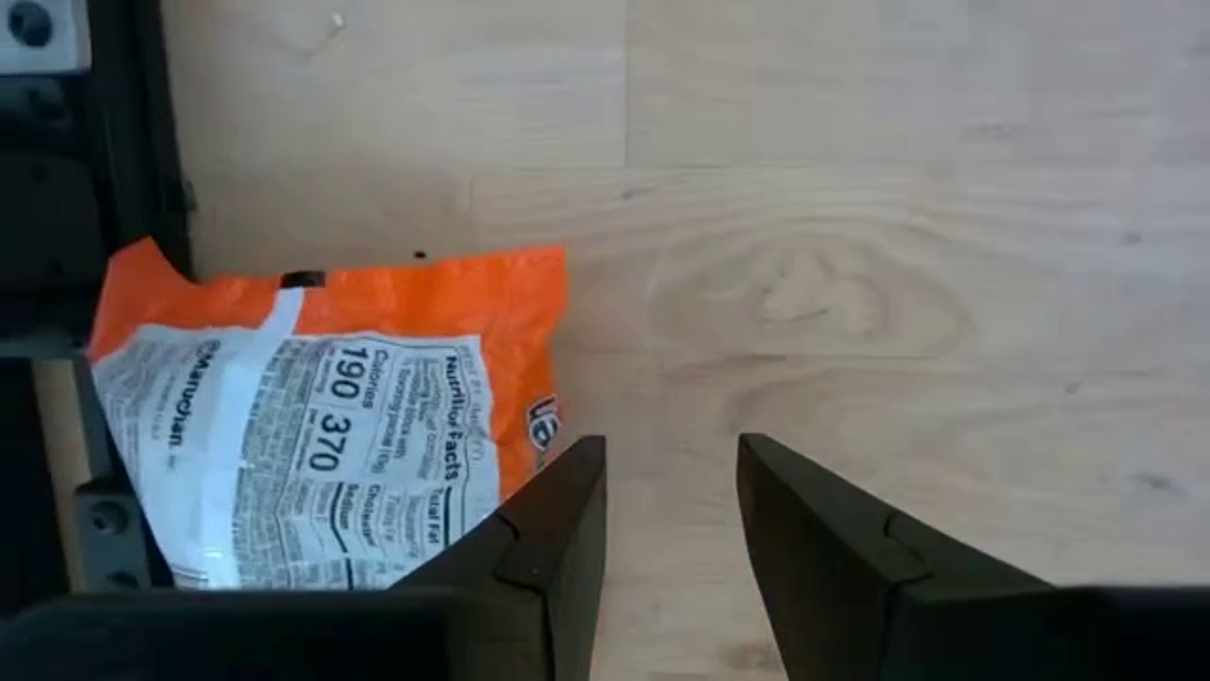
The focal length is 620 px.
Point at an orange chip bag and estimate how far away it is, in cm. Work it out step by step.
Position in the image: (341, 445)
Edge pixels: (107, 412), (557, 420)
Span in the image = sqrt((557 - 107)**2 + (420 - 412)**2) = 450 px
Physical span ~ 9.4 cm
Depth = focal length * physical span / span in the image = 620 * 9.4 / 450 = 13.0 cm
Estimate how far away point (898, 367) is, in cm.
15.6
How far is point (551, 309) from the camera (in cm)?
12.9
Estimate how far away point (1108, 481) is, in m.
0.153
